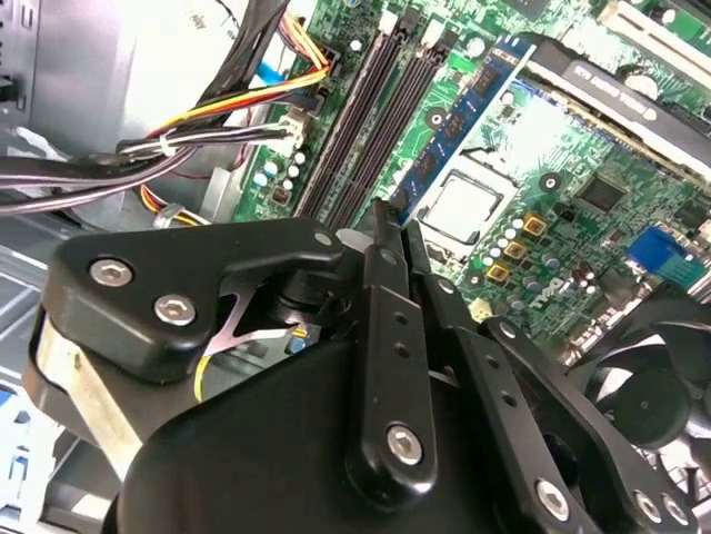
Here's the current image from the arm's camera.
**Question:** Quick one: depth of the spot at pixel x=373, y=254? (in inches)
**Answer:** 4.9in

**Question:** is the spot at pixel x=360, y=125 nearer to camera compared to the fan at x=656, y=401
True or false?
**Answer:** False

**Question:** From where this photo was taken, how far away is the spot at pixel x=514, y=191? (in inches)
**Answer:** 9.8in

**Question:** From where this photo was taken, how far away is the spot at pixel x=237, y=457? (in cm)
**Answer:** 6.1cm

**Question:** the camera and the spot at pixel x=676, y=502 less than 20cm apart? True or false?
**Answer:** True

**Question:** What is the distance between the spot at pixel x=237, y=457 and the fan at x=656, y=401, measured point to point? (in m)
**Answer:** 0.205m

